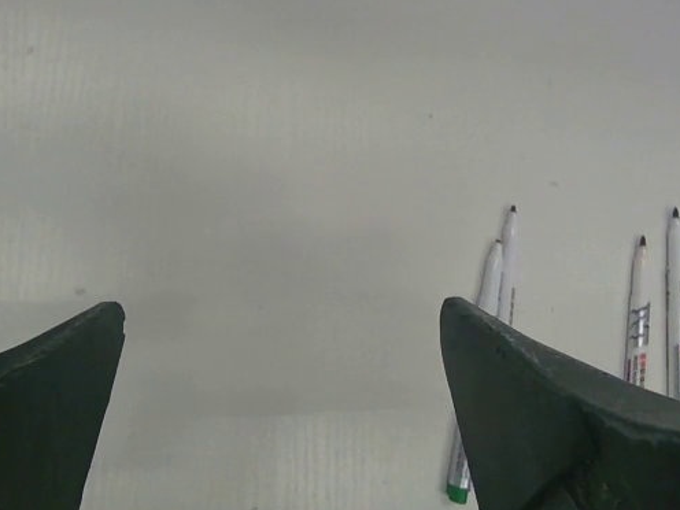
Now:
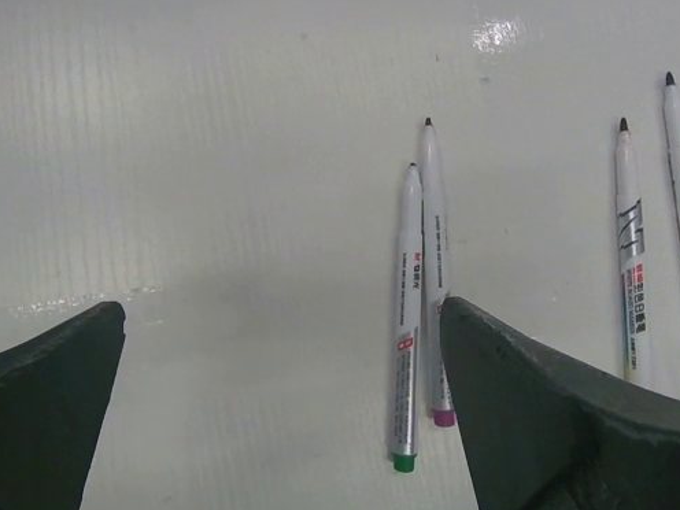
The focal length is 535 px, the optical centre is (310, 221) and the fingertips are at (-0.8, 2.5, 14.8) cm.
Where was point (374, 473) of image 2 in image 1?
[430, 502]
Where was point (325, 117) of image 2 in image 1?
[436, 187]
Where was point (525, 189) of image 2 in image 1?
[571, 278]
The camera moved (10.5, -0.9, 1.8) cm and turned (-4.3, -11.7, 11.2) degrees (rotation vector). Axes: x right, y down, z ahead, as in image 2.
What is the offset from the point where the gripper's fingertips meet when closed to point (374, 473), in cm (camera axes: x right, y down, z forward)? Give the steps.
Match in image 1: (430, 502)
Lens distortion: small
With the camera's turn undone = (430, 502) rotated by (4.3, 11.7, -11.2) degrees = (597, 432)
Disparity in x = 597 − 374 = 223 px
Pixels from centre = 597 − 310 = 287 px
Depth = (focal length × move right − pixels from centre × move ahead) / disparity = (535 × 10.5 − 287 × 1.8) / 223 = (5617.5 − 516.6) / 223 = 5100.9 / 223 = 22.9 cm
Right of the camera = (x − centre x) × depth / focal length = (374 − 310) × 22.9 / 535 = 2.7 cm
Down from the camera = (y − centre y) × depth / focal length = (473 − 221) × 22.9 / 535 = 10.8 cm
From the fingertips = (right, down, depth) − fingertips = (2.7, 10.8, 22.9) − (-0.8, 2.5, 14.8) = (3.5, 8.3, 8.1) cm
Is that point where the fingertips would close? no
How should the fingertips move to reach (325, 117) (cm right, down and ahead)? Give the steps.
Match in image 1: (436, 187)
Lens distortion: small
With the camera's turn undone = (436, 187) rotated by (4.3, 11.7, -11.2) degrees = (546, 105)
Disparity in x = 546 − 325 = 221 px
Pixels from centre = 546 − 310 = 236 px
Depth = (focal length × move right − pixels from centre × move ahead) / disparity = (535 × 10.5 − 236 × 1.8) / 221 = (5617.5 − 424.8) / 221 = 5192.7 / 221 = 23.5 cm
Right of the camera = (x − centre x) × depth / focal length = (325 − 310) × 23.5 / 535 = 0.7 cm
Down from the camera = (y − centre y) × depth / focal length = (117 − 221) × 23.5 / 535 = -4.6 cm
From the fingertips = (right, down, depth) − fingertips = (0.7, -4.6, 23.5) − (-0.8, 2.5, 14.8) = (1.5, -7.1, 8.7) cm
Is that point where the fingertips would close? no
